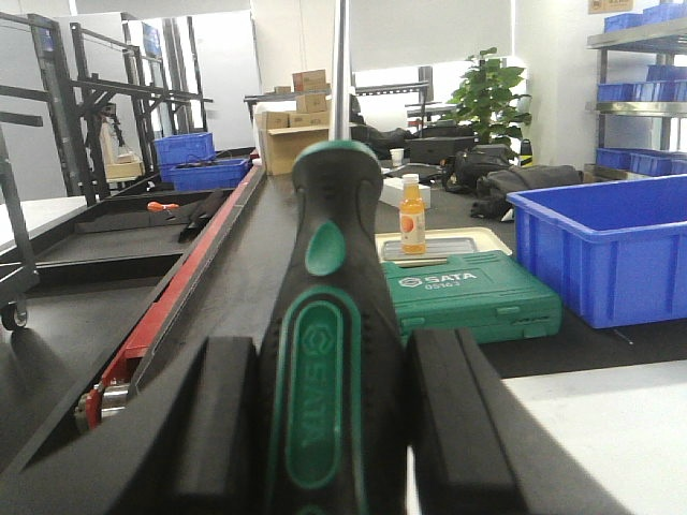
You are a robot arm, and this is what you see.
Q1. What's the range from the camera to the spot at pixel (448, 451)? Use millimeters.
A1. 79 millimeters

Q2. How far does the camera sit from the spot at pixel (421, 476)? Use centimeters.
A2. 9.1 centimeters

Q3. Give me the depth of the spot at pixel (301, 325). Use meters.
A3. 0.107 meters

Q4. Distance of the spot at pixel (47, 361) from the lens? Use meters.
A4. 1.176 meters

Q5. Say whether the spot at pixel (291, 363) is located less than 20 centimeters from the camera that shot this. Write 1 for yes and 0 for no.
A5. 1

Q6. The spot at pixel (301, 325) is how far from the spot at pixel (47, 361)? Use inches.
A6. 49.7 inches

